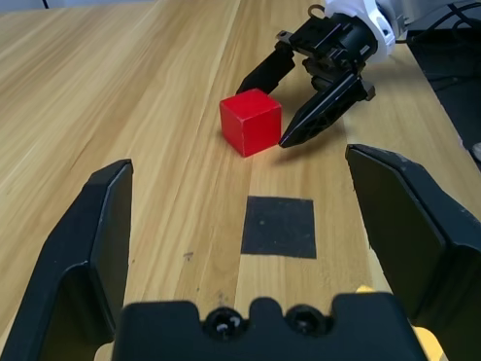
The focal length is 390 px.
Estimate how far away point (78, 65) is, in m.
0.534
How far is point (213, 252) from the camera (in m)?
0.259
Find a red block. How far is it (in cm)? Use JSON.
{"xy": [250, 114], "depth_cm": 31.8}
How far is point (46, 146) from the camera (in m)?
0.384
